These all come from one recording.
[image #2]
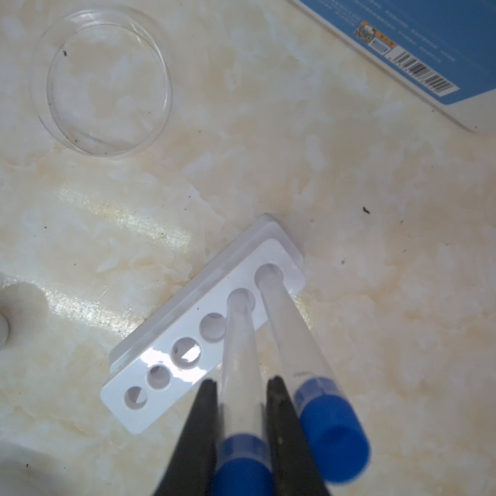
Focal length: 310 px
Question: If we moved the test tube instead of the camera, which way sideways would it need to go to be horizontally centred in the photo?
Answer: left

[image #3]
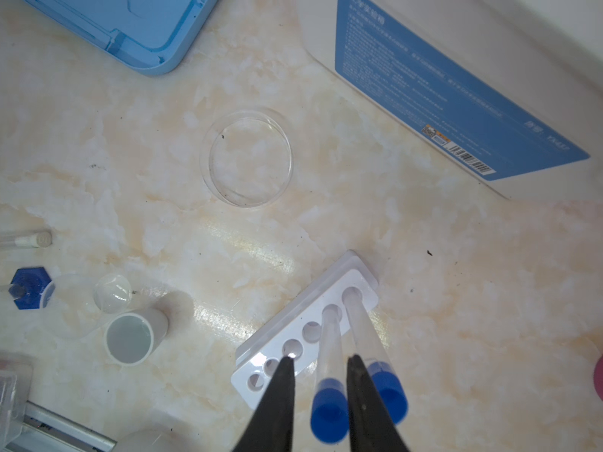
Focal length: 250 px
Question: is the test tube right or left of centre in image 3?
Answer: right

